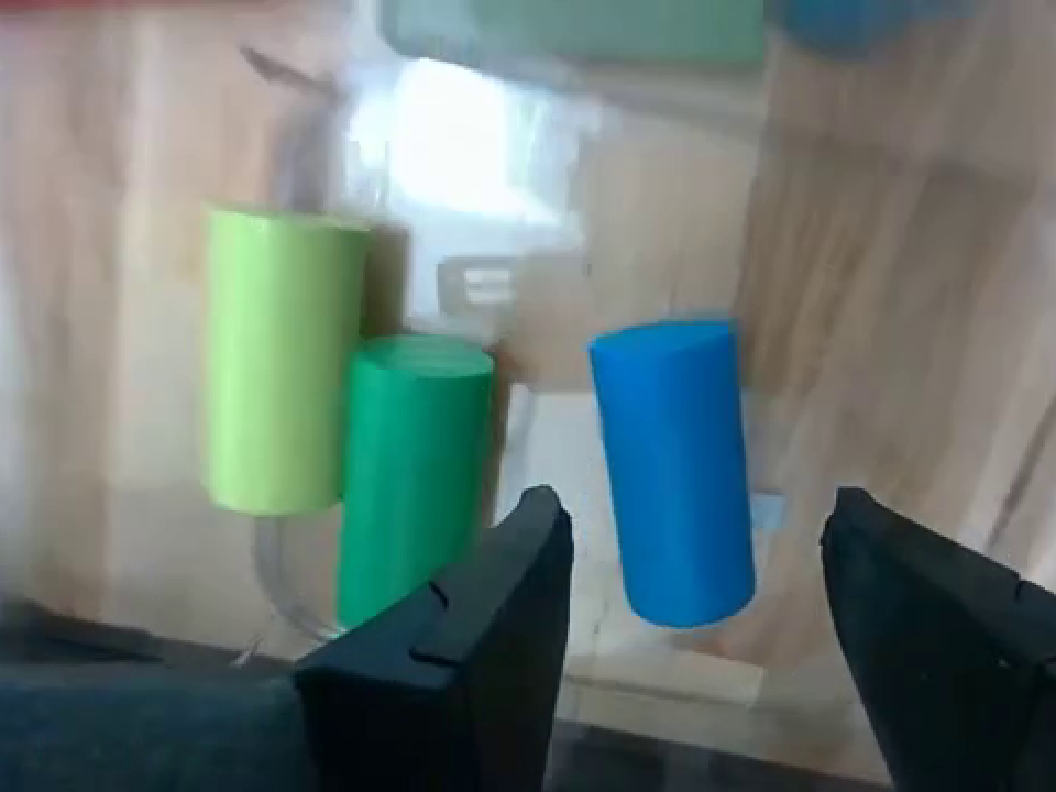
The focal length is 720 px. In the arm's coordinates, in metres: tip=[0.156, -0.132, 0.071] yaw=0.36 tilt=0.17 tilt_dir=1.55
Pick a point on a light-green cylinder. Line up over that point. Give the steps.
Light-green cylinder: at (282, 256)
Where the gripper would land: (672, 470)
Error right in the picture ~ -0.073 m
Error up in the picture ~ 0.042 m
Picture right, in the arm's axes = (cos(yaw), sin(yaw)) = (cos(0.36), sin(0.36)) = (0.936, 0.352)
Picture up, in the arm's axes = (-sin(yaw), cos(yaw)) = (-0.352, 0.936)
Move = error right * picture right + error up * picture up = -0.073 * (0.936, 0.352) + 0.042 * (-0.352, 0.936) = (-0.083, 0.014) m
Goal = tip + move = (0.156, -0.132) + (-0.083, 0.014) = (0.073, -0.118) m
Distance to move = sqrt((-0.083)**2 + 0.014**2) = 0.084 m
Already lined up (within 0.02 m)? 0.084 >= 0.02, so no
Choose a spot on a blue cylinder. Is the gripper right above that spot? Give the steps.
Blue cylinder: at (669, 361)
Where the gripper would land: (672, 470)
Error right in the picture ~ -0.001 m
Error up in the picture ~ 0.022 m
Picture right, in the arm's axes = (cos(yaw), sin(yaw)) = (cos(0.36), sin(0.36)) = (0.936, 0.352)
Picture up, in the arm's axes = (-sin(yaw), cos(yaw)) = (-0.352, 0.936)
Move = error right * picture right + error up * picture up = -0.001 * (0.936, 0.352) + 0.022 * (-0.352, 0.936) = (-0.009, 0.020) m
Goal = tip + move = (0.156, -0.132) + (-0.009, 0.020) = (0.147, -0.112) m
Distance to move = sqrt((-0.009)**2 + 0.020**2) = 0.022 m
Lined up (within 0.02 m)? 0.022 >= 0.02, so no
